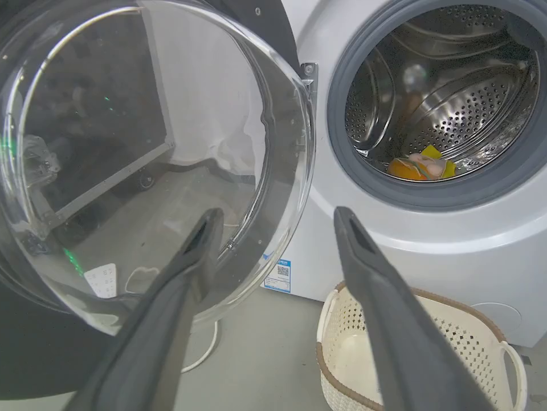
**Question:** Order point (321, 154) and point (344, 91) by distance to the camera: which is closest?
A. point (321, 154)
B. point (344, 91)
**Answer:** B

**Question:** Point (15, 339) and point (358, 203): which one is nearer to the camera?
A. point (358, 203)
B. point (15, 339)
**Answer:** B

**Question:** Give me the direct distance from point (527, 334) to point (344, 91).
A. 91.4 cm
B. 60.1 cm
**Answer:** B

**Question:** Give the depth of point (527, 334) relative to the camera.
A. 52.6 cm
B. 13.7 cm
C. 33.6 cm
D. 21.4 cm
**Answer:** A

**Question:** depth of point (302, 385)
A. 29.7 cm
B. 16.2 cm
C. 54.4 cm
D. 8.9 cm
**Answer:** C

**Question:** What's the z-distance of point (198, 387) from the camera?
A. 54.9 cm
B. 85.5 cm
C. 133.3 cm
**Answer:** A

